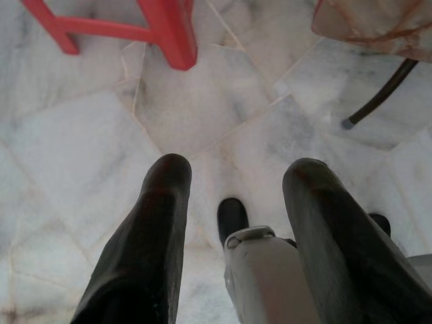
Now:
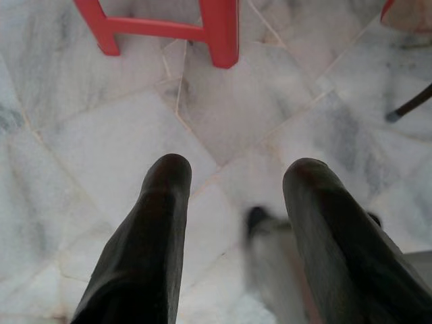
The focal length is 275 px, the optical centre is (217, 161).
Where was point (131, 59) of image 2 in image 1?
[90, 59]
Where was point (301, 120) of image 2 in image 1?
[256, 124]
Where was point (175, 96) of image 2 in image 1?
[132, 97]
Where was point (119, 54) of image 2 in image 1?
[78, 53]
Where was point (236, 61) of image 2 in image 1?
[194, 64]
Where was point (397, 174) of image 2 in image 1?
[351, 181]
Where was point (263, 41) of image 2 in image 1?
[222, 44]
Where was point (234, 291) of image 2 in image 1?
[183, 292]
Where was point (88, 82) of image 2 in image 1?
[47, 80]
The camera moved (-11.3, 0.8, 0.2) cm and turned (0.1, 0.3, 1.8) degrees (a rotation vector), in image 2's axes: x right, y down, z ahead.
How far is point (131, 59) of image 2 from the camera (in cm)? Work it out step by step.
Same point in image 1: (90, 59)
Lens distortion: small
Without the rotation = (90, 59) rotated by (-0.1, -0.3, -1.8) degrees = (85, 63)
Parallax in x = 85 - 131 = -46 px
Pixels from centre = 85 - 217 = -132 px
Depth = (focal length * move right - pixels from centre * move ahead) / parallax = (275 * (-11.3) - (-132) * 0.2) / (-46) = (-3107.5 - (-26.4)) / (-46) = -3081.1 / (-46) = 67.0 cm
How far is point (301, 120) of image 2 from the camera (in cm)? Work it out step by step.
Same point in image 1: (256, 124)
Lens distortion: small
Without the rotation = (256, 124) rotated by (-0.1, -0.3, -1.8) degrees = (253, 123)
Parallax in x = 253 - 301 = -48 px
Pixels from centre = 253 - 217 = 36 px
Depth = (focal length * move right - pixels from centre * move ahead) / parallax = (275 * (-11.3) - 36 * 0.2) / (-48) = (-3107.5 - 7.2) / (-48) = -3114.7 / (-48) = 64.9 cm
